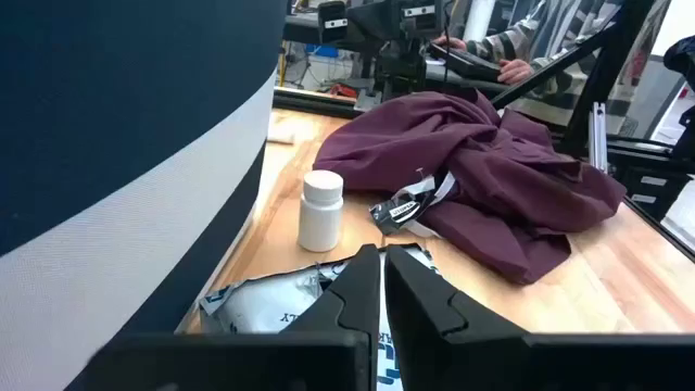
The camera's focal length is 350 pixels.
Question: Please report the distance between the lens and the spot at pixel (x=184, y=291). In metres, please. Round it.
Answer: 0.21 m

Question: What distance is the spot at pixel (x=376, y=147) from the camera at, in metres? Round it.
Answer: 0.43 m

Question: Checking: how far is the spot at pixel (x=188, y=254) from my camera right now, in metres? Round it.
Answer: 0.19 m

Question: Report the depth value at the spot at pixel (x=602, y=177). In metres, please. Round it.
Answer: 0.44 m

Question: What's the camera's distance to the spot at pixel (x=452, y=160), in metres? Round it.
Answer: 0.43 m

